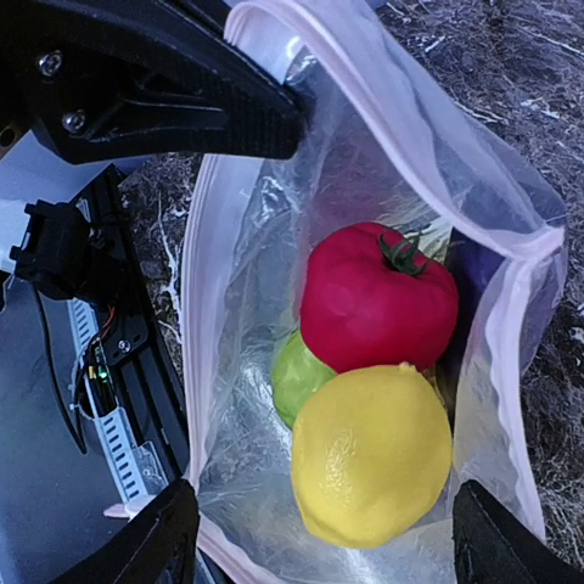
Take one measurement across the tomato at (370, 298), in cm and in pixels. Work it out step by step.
Physical size ~ 6.8 cm
Opposite edges: (303, 298), (458, 298)
Apparent size = 458 - 303 = 155 px
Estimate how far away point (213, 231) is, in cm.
11.2
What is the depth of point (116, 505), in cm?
36.9
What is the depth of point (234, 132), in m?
0.08
